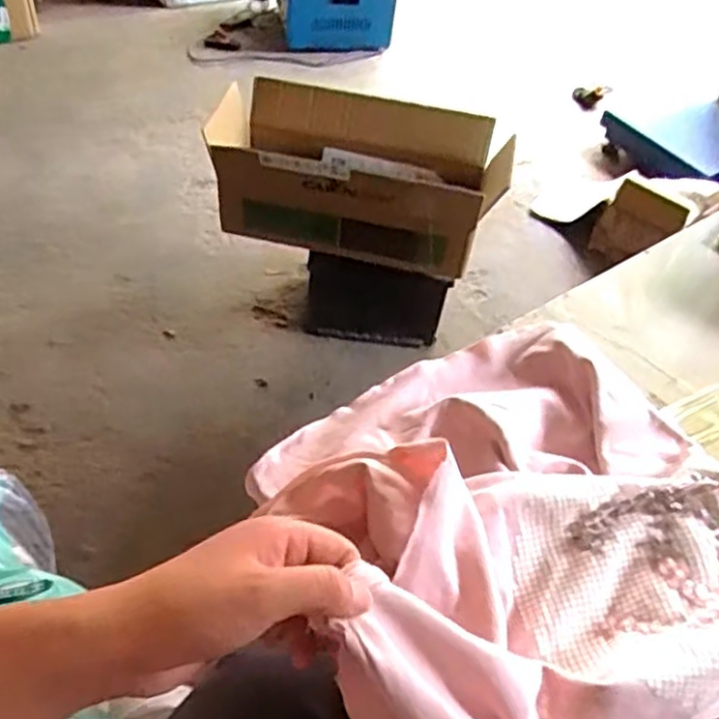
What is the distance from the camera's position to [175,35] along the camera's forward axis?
1.74m

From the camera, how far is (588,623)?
0.48 metres

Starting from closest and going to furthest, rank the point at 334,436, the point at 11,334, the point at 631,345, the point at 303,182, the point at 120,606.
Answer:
the point at 120,606 → the point at 334,436 → the point at 631,345 → the point at 303,182 → the point at 11,334

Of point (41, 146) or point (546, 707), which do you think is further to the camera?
point (41, 146)

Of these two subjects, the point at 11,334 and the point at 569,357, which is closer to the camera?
the point at 569,357

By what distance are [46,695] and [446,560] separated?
0.25 metres

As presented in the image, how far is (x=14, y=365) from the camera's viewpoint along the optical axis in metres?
1.16

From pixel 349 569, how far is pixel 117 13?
1.91m

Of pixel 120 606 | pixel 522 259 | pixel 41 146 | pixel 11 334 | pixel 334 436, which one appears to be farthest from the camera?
pixel 41 146

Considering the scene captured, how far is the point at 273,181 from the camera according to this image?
1024 millimetres

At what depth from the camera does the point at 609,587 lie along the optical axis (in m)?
0.49

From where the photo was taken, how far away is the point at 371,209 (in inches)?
40.47

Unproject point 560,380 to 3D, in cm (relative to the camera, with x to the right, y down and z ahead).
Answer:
(17.2, 1.8, 62.4)

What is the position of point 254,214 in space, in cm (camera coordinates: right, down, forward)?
(-15.5, -21.4, 106.8)

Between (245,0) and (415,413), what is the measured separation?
5.239 ft

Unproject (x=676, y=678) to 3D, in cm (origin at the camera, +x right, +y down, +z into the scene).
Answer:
(18.0, 18.1, 41.4)

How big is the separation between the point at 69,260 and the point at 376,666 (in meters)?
1.19

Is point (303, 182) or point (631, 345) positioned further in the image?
point (303, 182)

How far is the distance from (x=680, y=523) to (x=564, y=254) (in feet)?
3.13

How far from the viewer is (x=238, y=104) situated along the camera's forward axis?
103.7 centimetres

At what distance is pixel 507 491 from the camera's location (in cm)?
51.9

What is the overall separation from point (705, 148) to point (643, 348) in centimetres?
95.6

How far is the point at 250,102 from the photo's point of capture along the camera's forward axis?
107.4cm
